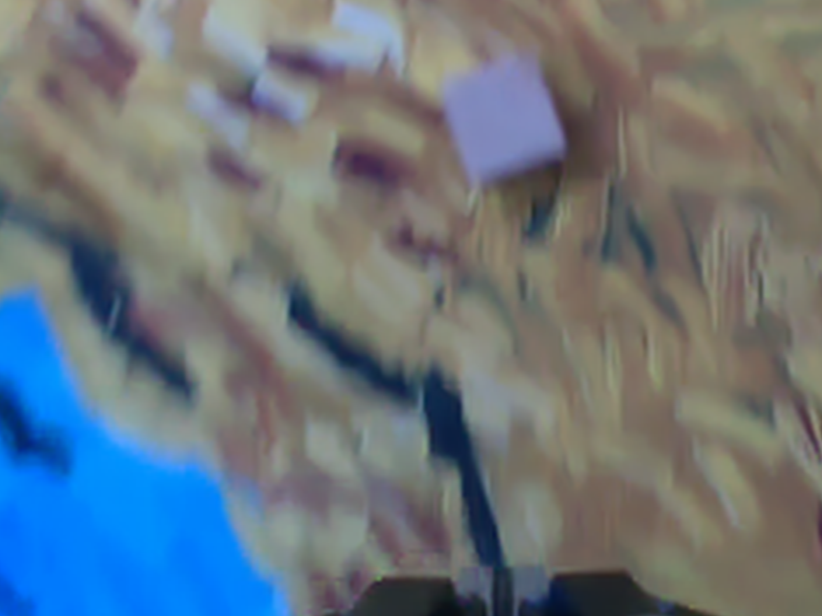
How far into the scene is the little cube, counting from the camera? 45.6 cm
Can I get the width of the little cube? 2.9 cm
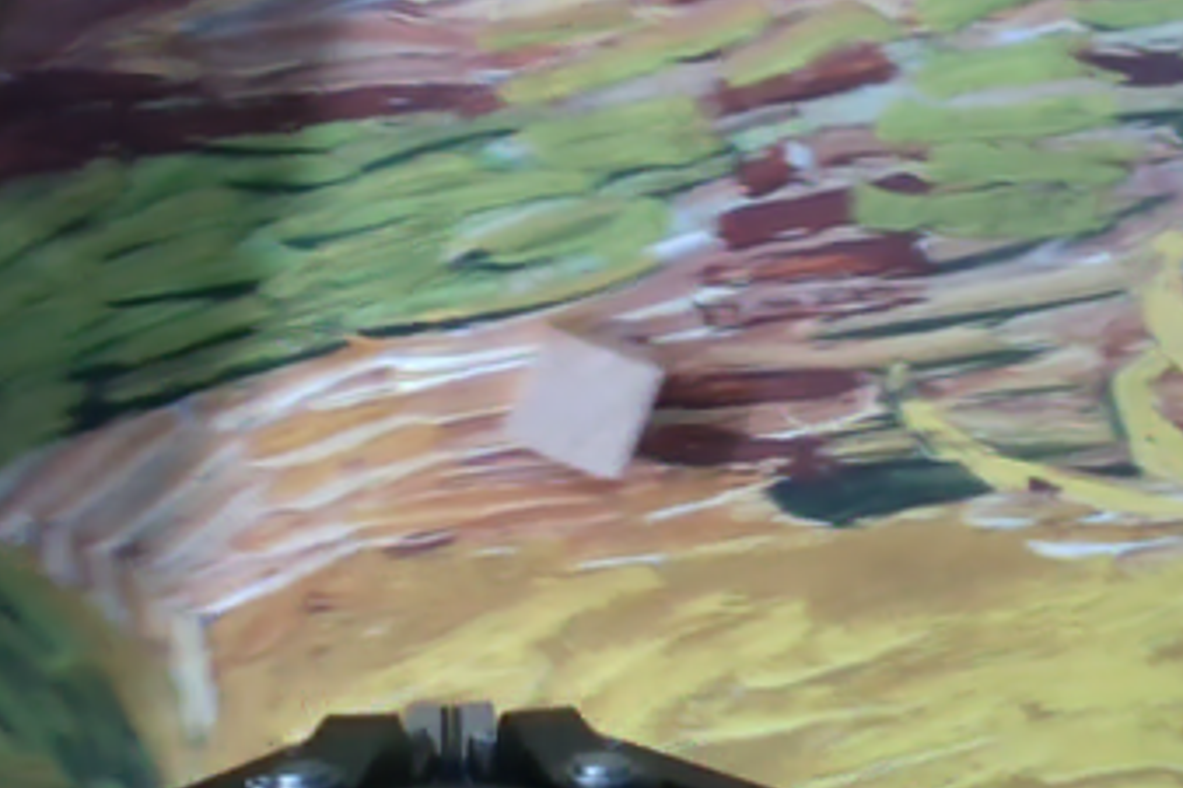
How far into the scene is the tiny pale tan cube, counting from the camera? 38.4 cm
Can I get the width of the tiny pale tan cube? 3.1 cm
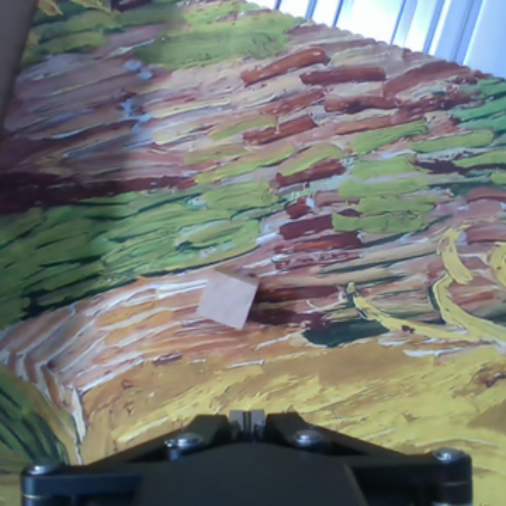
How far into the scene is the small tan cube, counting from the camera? 39.3 cm
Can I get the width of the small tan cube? 3.1 cm
